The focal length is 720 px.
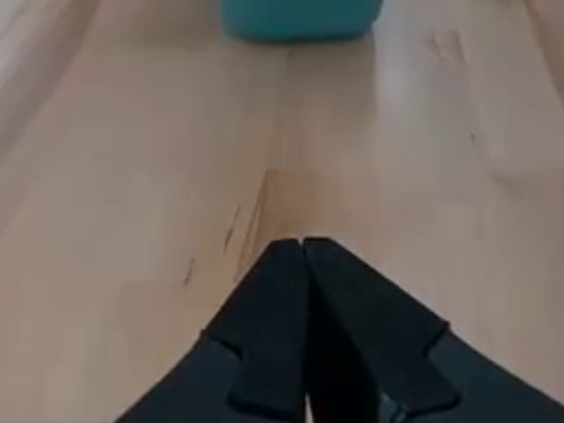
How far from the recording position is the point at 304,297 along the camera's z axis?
0.086m

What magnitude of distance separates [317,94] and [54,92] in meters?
0.129

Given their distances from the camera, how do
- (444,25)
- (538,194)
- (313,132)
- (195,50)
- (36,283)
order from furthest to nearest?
1. (444,25)
2. (195,50)
3. (313,132)
4. (538,194)
5. (36,283)

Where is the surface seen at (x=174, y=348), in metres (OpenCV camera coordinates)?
(-0.034, 0.042, 0.228)

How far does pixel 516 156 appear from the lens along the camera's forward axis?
12.53 inches

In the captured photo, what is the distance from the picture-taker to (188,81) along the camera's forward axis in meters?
0.357

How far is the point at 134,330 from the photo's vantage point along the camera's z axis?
0.762ft

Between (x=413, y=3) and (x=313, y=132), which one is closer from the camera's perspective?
(x=313, y=132)

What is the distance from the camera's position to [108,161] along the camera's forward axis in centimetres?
30.1

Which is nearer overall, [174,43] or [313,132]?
[313,132]

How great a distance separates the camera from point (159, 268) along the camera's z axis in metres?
0.254

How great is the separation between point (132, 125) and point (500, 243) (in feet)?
0.538

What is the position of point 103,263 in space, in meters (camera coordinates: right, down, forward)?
(-0.063, 0.018, 0.255)

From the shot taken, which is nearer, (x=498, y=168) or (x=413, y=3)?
(x=498, y=168)

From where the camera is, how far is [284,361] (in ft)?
0.231

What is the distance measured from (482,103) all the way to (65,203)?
201mm

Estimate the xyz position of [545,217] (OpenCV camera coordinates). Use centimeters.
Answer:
(10.0, 0.2, 28.6)

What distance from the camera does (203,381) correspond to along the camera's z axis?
66 millimetres

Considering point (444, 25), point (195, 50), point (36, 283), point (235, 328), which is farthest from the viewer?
point (444, 25)

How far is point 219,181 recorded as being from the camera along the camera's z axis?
29.4 cm

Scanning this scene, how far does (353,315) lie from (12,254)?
0.203m

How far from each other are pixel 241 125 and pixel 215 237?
0.253 ft

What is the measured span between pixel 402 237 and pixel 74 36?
22.5cm
